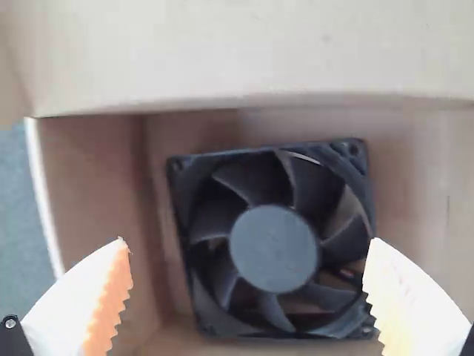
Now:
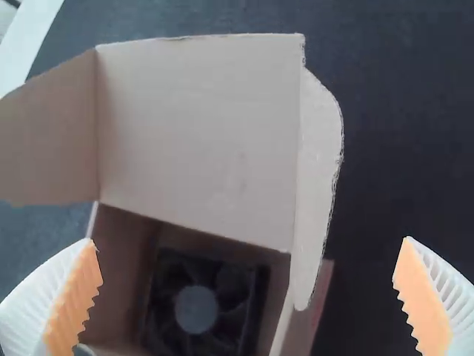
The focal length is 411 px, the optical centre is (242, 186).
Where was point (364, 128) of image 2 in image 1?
out of view
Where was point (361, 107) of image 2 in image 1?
out of view
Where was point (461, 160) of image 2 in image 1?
out of view
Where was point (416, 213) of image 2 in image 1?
out of view
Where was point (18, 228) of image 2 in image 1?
out of view
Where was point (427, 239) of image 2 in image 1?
out of view
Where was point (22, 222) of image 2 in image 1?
out of view
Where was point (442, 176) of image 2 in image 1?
out of view
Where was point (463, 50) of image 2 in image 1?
out of view
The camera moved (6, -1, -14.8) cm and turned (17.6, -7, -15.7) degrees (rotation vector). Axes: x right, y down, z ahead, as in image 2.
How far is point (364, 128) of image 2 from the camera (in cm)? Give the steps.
Match in image 1: out of view, so can't triangulate
Estimated depth ≈ 32.9 cm
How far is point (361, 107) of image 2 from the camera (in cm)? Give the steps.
Match in image 1: out of view, so can't triangulate
Estimated depth ≈ 33.5 cm
